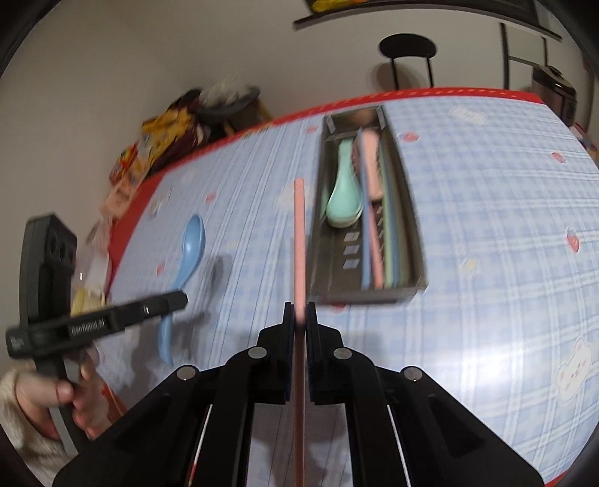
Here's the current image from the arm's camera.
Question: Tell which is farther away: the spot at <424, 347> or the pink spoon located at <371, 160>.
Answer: the pink spoon located at <371, 160>

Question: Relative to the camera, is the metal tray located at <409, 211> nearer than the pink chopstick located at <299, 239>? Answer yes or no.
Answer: no

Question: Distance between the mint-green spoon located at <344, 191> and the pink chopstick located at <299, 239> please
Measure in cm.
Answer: about 13.3 cm

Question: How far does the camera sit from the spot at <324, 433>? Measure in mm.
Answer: about 149 mm

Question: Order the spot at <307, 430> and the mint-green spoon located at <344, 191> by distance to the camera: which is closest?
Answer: the spot at <307, 430>

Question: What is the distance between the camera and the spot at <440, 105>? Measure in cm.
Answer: about 29.0 cm

